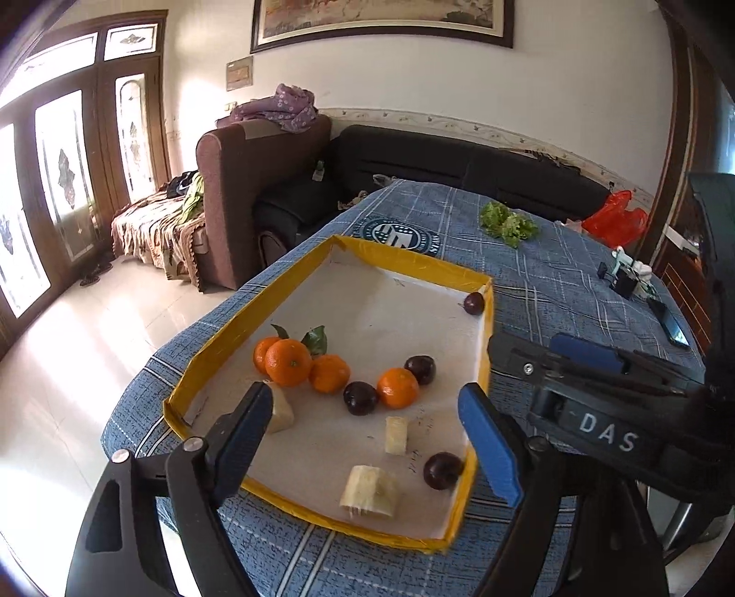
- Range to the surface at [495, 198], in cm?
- It's about 134.8 centimeters away.
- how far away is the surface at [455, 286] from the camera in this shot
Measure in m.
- I'd estimate 0.356 meters.
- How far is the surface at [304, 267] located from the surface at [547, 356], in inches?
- About 11.4 inches.
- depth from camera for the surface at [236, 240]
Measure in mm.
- Depth: 1295 millimeters.
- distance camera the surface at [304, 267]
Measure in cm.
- Around 33.8 centimeters.
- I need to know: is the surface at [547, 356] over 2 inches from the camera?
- yes
